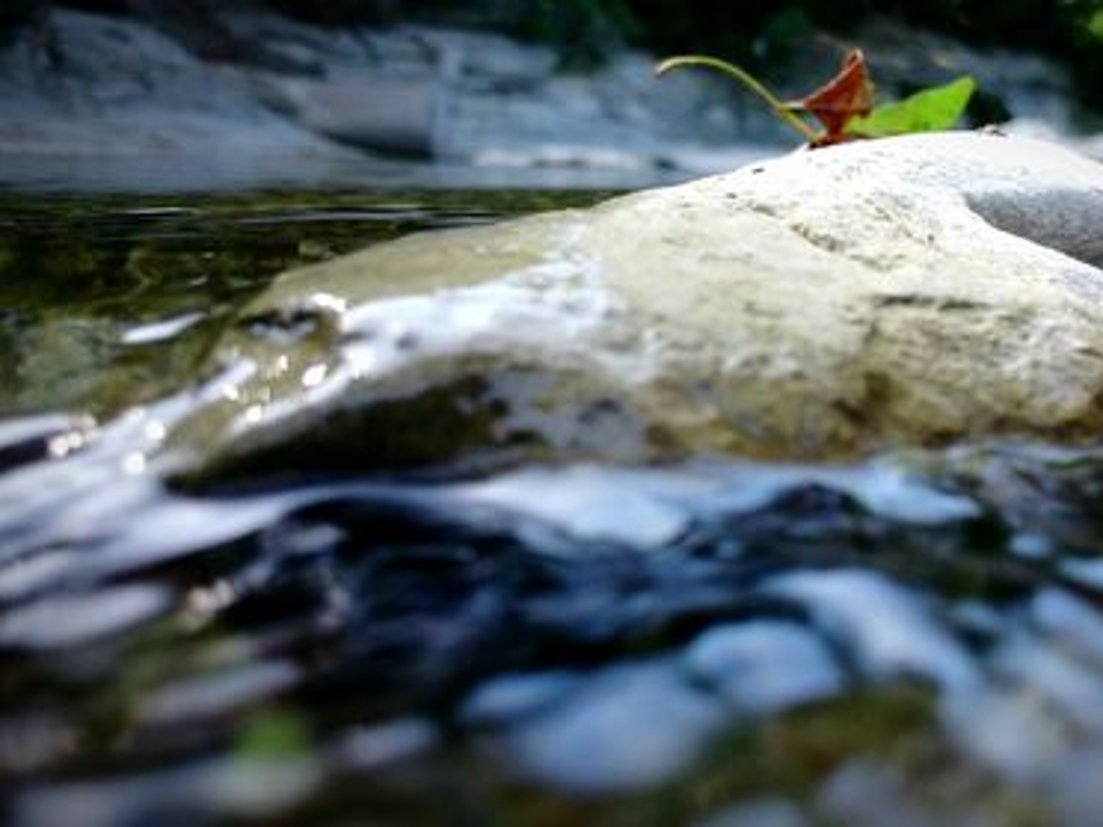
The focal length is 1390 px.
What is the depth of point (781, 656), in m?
0.233
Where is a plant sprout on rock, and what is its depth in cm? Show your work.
Pixel: (846, 102)
Endpoints: (656, 75), (959, 117)
Size in pixels = √((959 − 656)² + (117 − 75)²) = 306 px
True size ≈ 11.3 cm
Distance from the camera = focal length × true size / size in pixels = 1390 × 11.3 / 306 = 51.3 cm
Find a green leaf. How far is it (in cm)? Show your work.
Pixel: (917, 111)
Endpoints: (849, 131), (971, 93)
Size in pixels = √((971 − 849)² + (131 − 93)²) = 128 px
True size ≈ 4.9 cm
Distance from the camera = focal length × true size / size in pixels = 1390 × 4.9 / 128 = 53.2 cm
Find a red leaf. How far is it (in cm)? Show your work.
Pixel: (840, 99)
Endpoints: (819, 143), (864, 57)
Size in pixels = √((864 − 819)² + (143 − 57)²) = 97 px
True size ≈ 3.5 cm
Distance from the camera = focal length × true size / size in pixels = 1390 × 3.5 / 97 = 50.2 cm
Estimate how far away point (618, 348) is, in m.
0.286
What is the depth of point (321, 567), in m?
0.247
